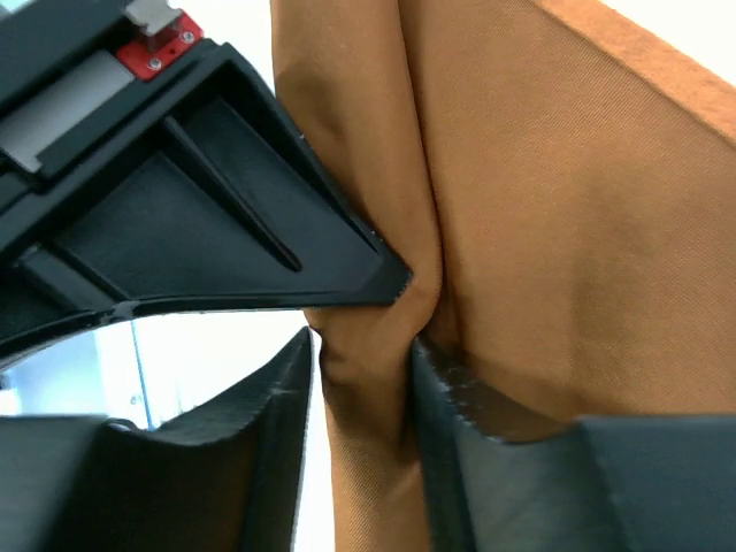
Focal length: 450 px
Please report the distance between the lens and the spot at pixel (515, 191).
12.5 centimeters.
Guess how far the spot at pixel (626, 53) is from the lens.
10.3 centimeters.
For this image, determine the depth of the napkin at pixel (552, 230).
12.0 centimeters.
